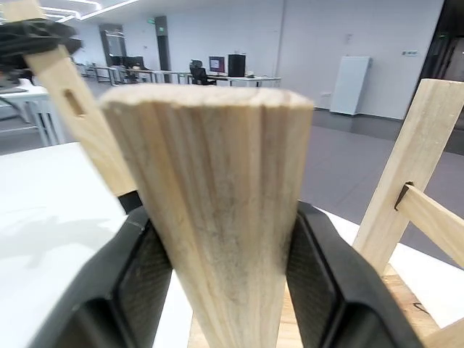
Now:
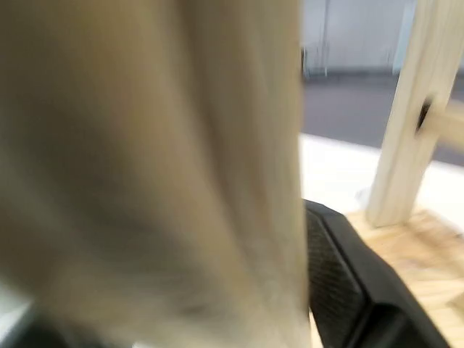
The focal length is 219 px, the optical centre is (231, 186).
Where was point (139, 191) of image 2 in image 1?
out of view
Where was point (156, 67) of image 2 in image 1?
out of view
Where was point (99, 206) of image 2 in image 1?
out of view
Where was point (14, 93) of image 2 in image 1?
out of view
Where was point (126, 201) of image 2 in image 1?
out of view
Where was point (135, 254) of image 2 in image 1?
out of view
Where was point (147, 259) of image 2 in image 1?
out of view
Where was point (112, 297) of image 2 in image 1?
out of view
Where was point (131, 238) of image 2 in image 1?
out of view
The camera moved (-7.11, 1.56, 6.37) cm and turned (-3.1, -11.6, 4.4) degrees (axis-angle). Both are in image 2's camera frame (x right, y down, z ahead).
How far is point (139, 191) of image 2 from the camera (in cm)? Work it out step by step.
In image 1: out of view, so can't triangulate
Estimated depth ≈ 5.1 cm
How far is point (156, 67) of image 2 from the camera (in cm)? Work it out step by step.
In image 1: out of view, so can't triangulate
Estimated depth ≈ 4.9 cm
